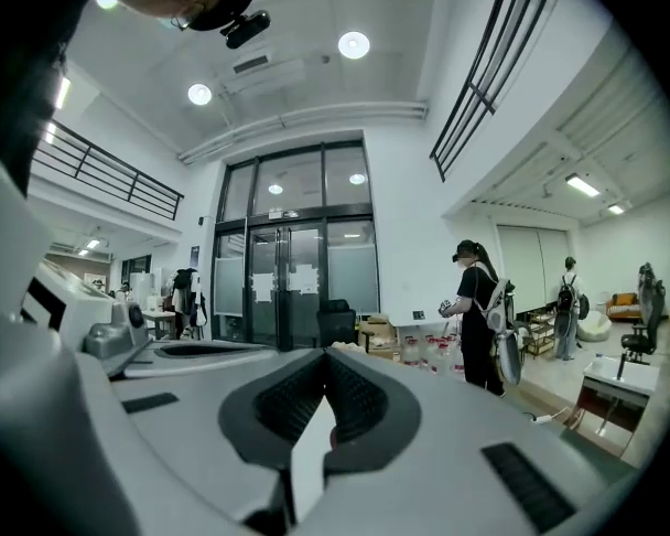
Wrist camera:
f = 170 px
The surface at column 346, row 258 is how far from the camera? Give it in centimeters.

about 307.2 centimeters

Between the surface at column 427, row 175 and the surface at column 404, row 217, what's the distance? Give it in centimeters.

about 102.7 centimeters

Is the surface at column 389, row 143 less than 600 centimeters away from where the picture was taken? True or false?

true

